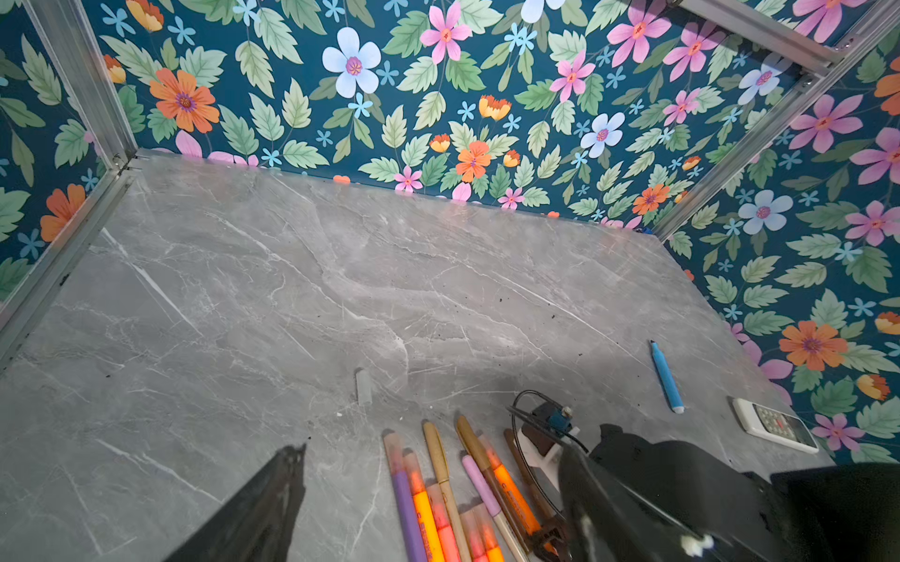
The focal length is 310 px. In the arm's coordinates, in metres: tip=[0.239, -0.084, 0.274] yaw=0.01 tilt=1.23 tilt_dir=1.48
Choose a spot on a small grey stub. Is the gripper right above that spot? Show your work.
Small grey stub: pixel (362, 387)
Where the gripper would land: (345, 556)
Offset right in the image ≈ -0.007 m (as if seen from straight overhead; perspective puts the point's pixel right of the landing spot)
Offset up in the image ≈ 0.145 m
Image right, in the arm's axes = (cos(yaw), sin(yaw)) = (cos(0.01), sin(0.01)) = (1.000, 0.010)
Image up, in the arm's axes = (-sin(yaw), cos(yaw)) = (-0.010, 1.000)
Move = offset right × image right + offset up × image up = -0.007 × (1.000, 0.010) + 0.145 × (-0.010, 1.000) = (-0.008, 0.145) m
Target = tip + move = (0.239, -0.084) + (-0.008, 0.145) = (0.231, 0.061) m
Distance to move = √((-0.008)² + 0.145²) = 0.145 m
Lined up (within 0.02 m)? 0.145 ≥ 0.02, so no
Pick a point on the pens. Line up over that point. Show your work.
Pens: pixel (434, 490)
Where the gripper would land: (345, 556)
Offset right in the image ≈ 0.081 m
Offset up in the image ≈ 0.050 m
Image right, in the arm's axes = (cos(yaw), sin(yaw)) = (cos(0.01), sin(0.01)) = (1.000, 0.010)
Image up, in the arm's axes = (-sin(yaw), cos(yaw)) = (-0.010, 1.000)
Move = offset right × image right + offset up × image up = 0.081 × (1.000, 0.010) + 0.050 × (-0.010, 1.000) = (0.081, 0.051) m
Target = tip + move = (0.239, -0.084) + (0.081, 0.051) = (0.320, -0.033) m
Distance to move = √(0.081² + 0.051²) = 0.096 m
Lined up before moving (within 0.02 m)? 0.096 ≥ 0.02, so no
